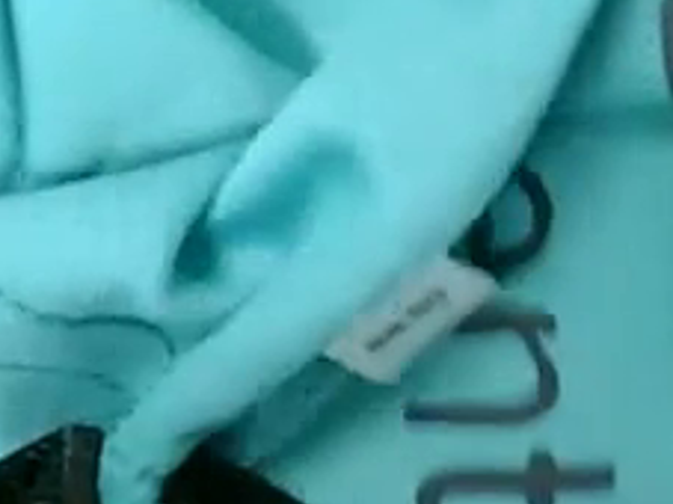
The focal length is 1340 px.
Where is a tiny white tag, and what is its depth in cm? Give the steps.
Location: (443, 294)
Edges: (351, 371), (470, 268)
Span in the image = √((470 − 351)² + (371 − 268)²) = 157 px
True span ≈ 1.3 cm
Distance = focal length × true span ÷ span in the image = 1340 × 1.3 ÷ 157 = 11.1 cm
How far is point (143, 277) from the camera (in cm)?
11.2
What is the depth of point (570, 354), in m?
0.116
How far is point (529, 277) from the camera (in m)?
0.115
